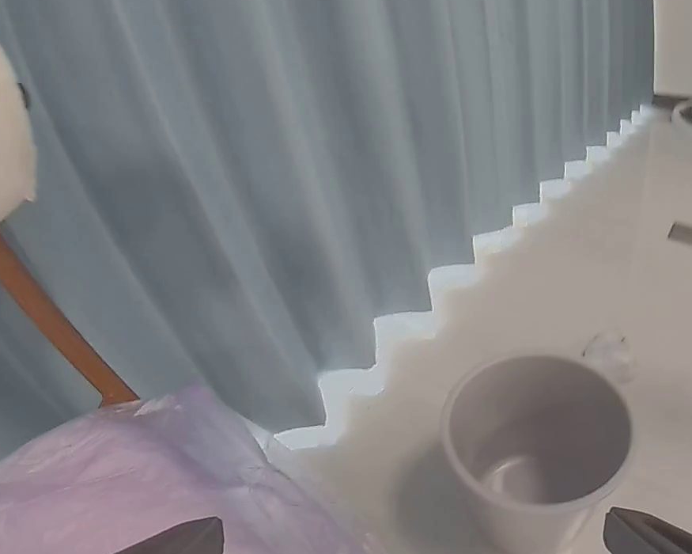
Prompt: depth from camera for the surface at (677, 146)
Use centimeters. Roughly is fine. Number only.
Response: 136

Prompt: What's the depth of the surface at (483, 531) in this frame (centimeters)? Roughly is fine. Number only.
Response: 49

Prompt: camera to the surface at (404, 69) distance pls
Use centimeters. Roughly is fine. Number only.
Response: 77

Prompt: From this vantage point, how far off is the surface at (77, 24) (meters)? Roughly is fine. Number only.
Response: 0.36

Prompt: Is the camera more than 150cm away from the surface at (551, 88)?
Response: No

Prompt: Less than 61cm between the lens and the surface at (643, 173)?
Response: No

